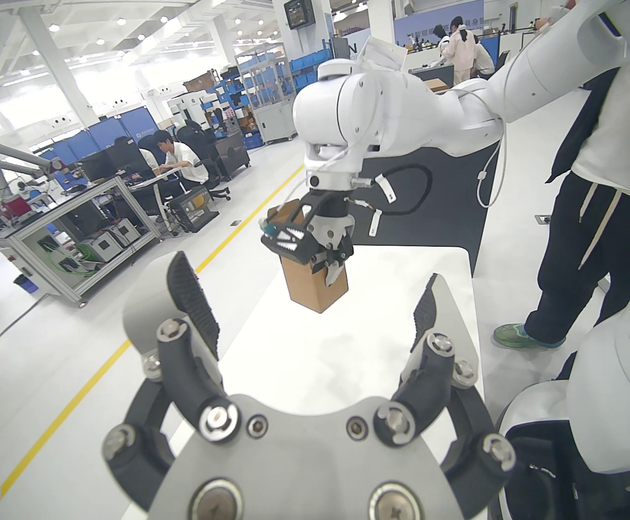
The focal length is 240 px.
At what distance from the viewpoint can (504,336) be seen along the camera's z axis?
107.2 cm

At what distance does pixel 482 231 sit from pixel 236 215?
2650 millimetres

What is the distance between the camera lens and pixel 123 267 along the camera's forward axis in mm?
2778

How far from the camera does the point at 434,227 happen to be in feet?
4.141

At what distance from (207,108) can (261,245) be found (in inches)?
157.05

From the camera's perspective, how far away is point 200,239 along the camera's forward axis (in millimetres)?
2817

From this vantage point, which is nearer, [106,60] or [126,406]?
[126,406]

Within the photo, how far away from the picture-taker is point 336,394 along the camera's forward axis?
1.609 ft

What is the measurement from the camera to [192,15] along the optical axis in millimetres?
5760

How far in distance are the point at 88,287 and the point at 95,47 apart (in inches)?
276.50

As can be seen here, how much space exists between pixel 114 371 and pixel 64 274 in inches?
56.11

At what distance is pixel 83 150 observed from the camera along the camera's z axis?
5.594 metres

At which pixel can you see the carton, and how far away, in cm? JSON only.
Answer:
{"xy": [315, 287], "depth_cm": 39.9}

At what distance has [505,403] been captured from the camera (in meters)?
0.918

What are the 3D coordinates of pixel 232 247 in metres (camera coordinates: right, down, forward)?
(-0.783, -0.162, 2.452)

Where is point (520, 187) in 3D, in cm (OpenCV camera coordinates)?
(191.1, -67.3, 199.8)

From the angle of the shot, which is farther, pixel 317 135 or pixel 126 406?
pixel 126 406

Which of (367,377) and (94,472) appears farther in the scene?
(94,472)
